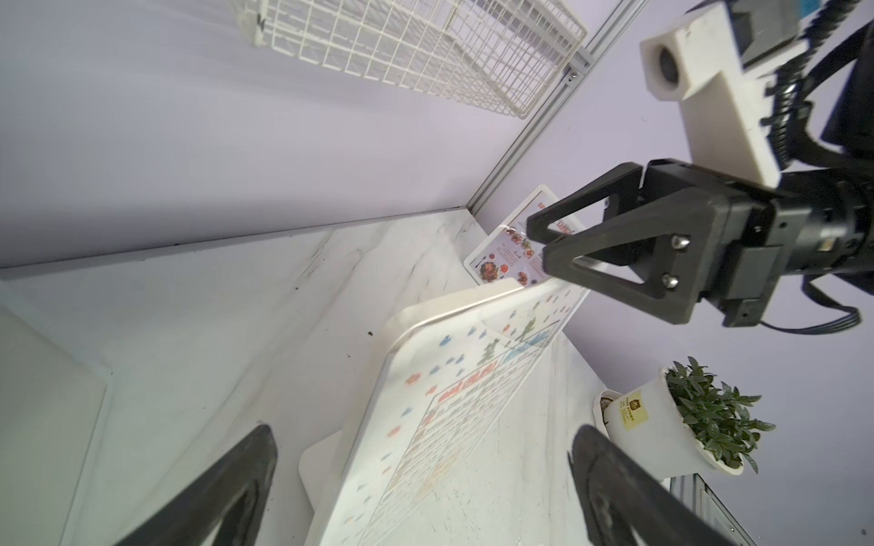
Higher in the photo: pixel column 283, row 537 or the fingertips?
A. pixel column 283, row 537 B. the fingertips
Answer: B.
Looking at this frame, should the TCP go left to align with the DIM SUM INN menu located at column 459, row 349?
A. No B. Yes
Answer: A.
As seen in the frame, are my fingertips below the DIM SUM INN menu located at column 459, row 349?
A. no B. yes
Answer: B.
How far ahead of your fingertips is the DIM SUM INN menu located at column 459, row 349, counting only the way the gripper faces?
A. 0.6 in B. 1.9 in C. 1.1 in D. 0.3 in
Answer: B.
